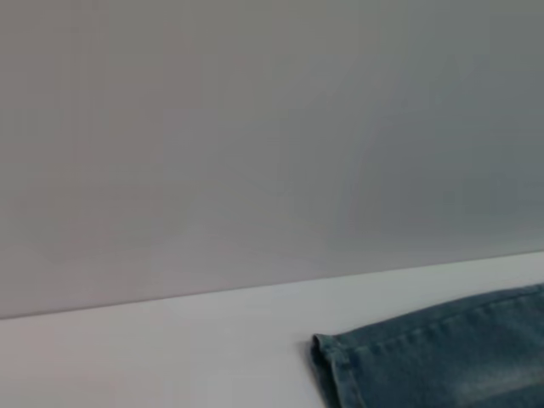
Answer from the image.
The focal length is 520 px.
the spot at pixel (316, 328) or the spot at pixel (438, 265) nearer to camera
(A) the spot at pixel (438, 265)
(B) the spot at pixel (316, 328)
(B) the spot at pixel (316, 328)
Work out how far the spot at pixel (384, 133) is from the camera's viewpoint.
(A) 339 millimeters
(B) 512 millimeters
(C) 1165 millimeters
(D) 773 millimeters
(A) 339 millimeters
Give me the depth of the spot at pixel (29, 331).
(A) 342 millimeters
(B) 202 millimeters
(A) 342 millimeters
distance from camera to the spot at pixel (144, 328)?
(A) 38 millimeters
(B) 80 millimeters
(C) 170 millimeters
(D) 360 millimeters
(D) 360 millimeters
